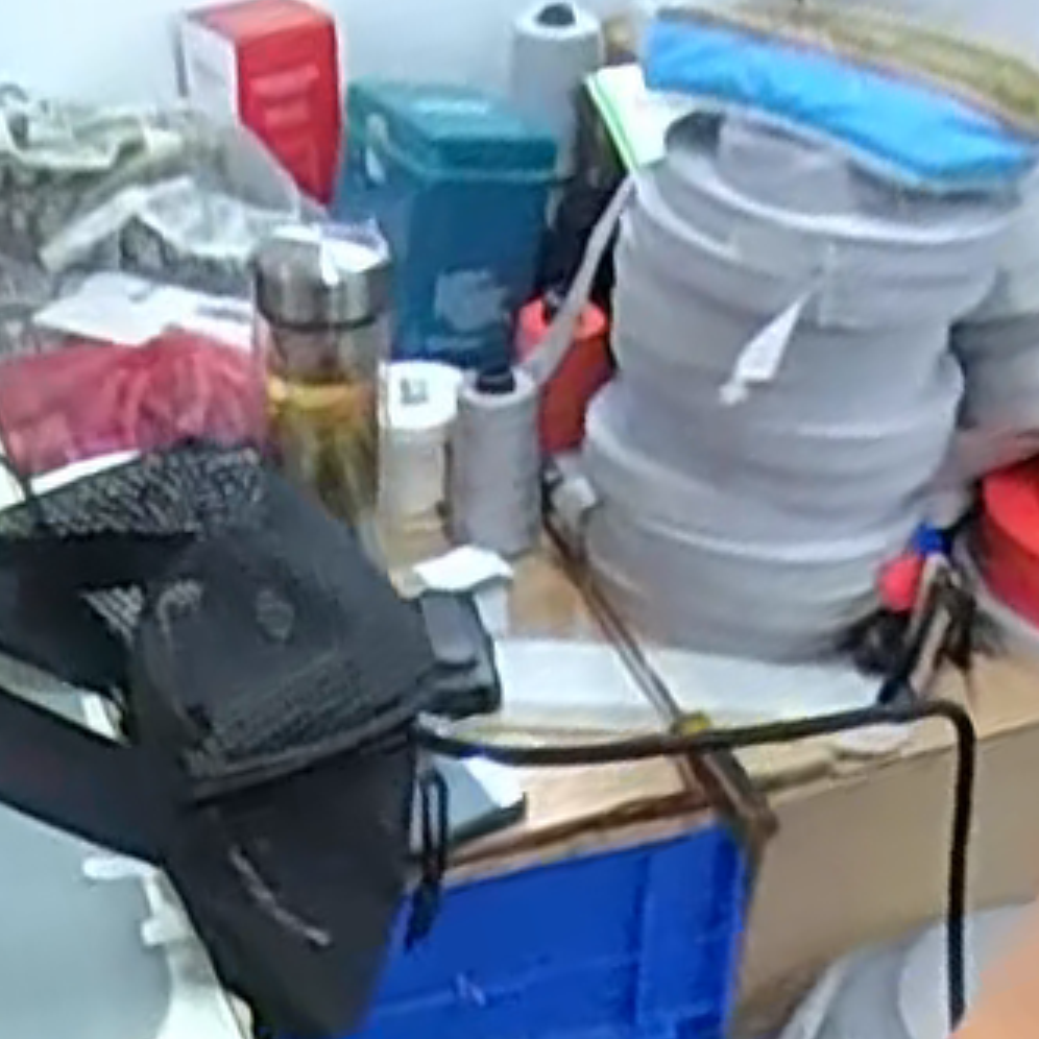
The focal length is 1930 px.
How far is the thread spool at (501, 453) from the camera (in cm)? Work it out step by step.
Edge pixels: (511, 368), (506, 559)
Physical size ≈ 11.7 cm
Size in the image = √((511 - 506)² + (559 - 368)²) = 191 px
Depth = focal length × physical size / size in the image = 1930 × 11.7 / 191 = 118.2 cm
